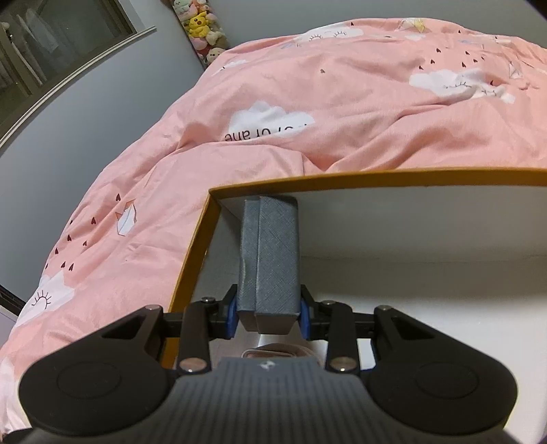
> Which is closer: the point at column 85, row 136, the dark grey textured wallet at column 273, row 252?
the dark grey textured wallet at column 273, row 252
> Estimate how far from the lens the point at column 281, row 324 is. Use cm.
~12.2 centimeters
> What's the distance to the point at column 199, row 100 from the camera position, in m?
~0.404 meters
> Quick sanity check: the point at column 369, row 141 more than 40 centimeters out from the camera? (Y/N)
N
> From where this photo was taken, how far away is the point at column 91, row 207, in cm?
~42.9 centimeters
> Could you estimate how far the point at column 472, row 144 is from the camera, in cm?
~23.1 centimeters
